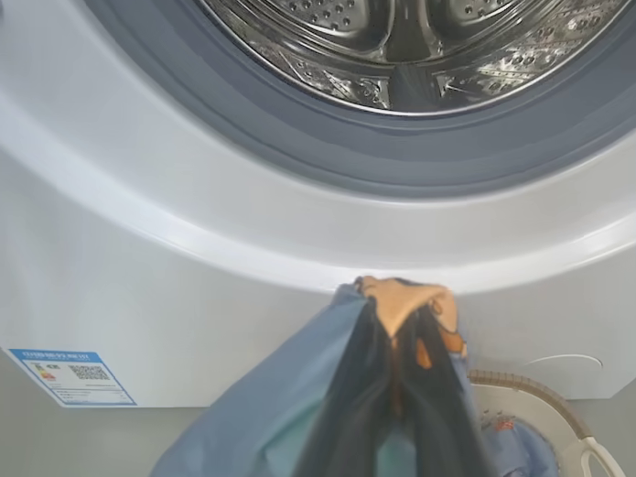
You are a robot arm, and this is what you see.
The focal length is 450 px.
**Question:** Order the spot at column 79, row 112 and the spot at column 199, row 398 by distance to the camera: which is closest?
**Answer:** the spot at column 79, row 112

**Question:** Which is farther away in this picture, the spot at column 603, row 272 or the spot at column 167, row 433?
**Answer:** the spot at column 167, row 433

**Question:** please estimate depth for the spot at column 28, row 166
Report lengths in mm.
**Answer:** 256 millimetres

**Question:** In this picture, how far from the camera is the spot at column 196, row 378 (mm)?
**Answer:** 420 millimetres

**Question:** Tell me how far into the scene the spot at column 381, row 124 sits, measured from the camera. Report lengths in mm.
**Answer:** 284 millimetres

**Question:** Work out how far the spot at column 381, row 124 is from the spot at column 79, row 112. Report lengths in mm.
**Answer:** 160 millimetres

